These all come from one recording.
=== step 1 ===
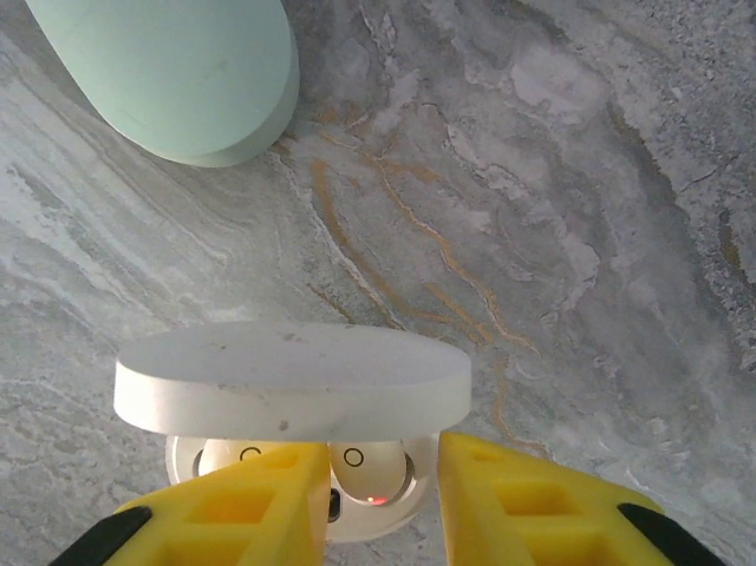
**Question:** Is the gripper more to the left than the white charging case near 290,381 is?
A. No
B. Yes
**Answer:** A

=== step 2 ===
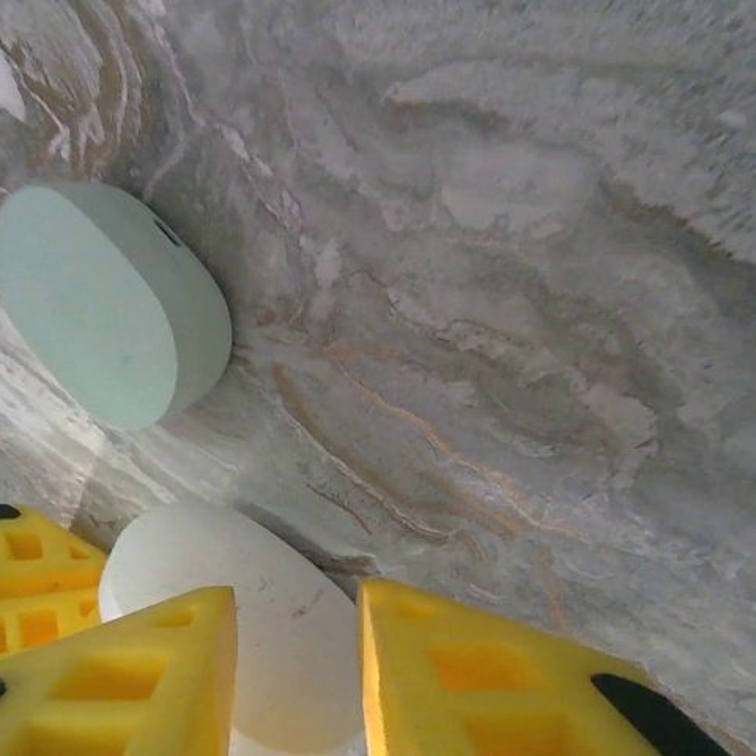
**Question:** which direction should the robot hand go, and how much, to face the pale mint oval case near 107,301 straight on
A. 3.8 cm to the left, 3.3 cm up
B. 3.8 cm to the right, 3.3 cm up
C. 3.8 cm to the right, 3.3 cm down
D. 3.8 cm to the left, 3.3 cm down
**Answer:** A

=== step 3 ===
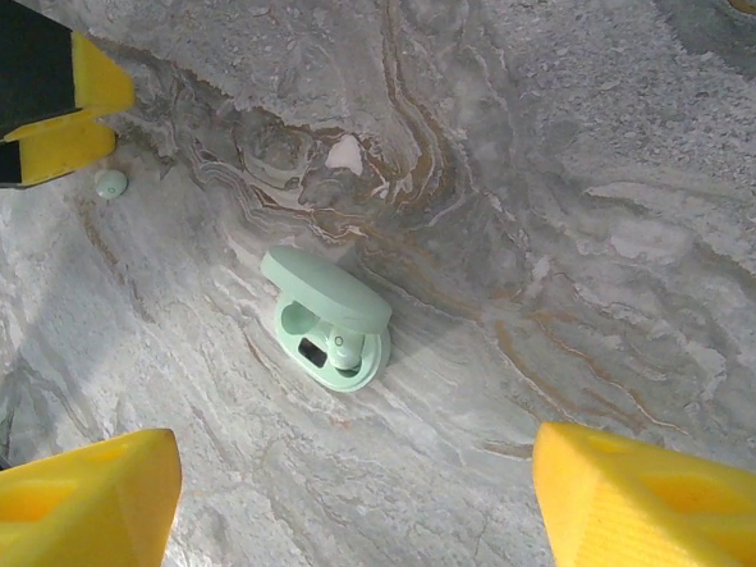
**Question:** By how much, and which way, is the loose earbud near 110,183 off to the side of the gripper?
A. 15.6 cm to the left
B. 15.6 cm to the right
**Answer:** A

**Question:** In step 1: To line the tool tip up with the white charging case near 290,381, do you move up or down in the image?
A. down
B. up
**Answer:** B

